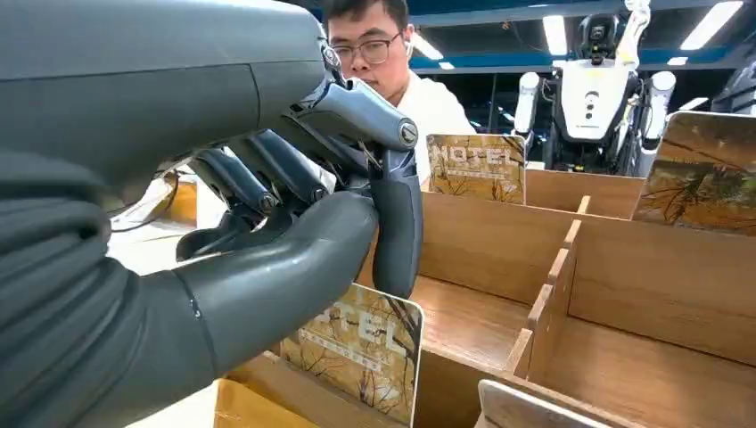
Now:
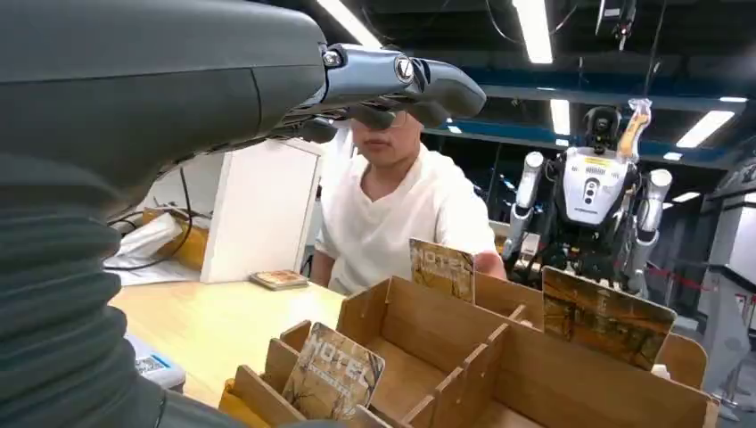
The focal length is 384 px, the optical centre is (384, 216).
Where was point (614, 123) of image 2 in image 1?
[611, 29]
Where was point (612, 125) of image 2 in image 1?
[609, 31]
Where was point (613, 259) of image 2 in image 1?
[619, 172]
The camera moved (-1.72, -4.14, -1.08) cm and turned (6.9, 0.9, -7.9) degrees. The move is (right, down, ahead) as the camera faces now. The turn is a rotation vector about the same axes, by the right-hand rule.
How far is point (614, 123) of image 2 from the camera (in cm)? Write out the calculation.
In image 1: (611, 29)
Lens distortion: small
With the camera's turn undone = (611, 29) rotated by (-6.9, -0.9, 7.9) degrees = (612, 115)
Shift in y = 115 - 123 = -8 px, too small to triangulate
Estimated depth ~ 177.6 cm
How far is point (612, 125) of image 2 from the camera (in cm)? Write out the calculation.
In image 1: (609, 31)
Lens distortion: small
With the camera's turn undone = (609, 31) rotated by (-6.9, -0.9, 7.9) degrees = (610, 116)
Shift in y = 116 - 125 = -9 px, too small to triangulate
Estimated depth ~ 177.6 cm
